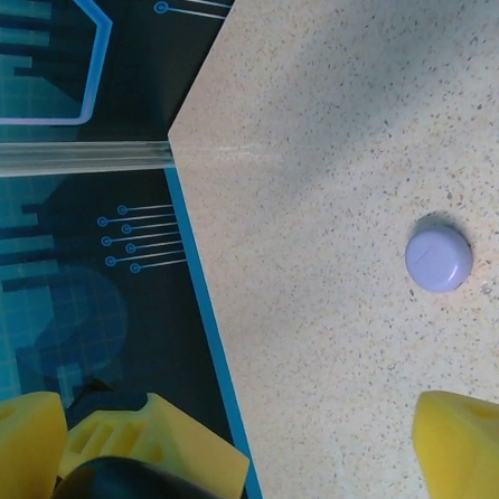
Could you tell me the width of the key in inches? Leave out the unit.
no key in view
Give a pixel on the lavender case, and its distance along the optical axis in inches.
439,257, 12.3 inches
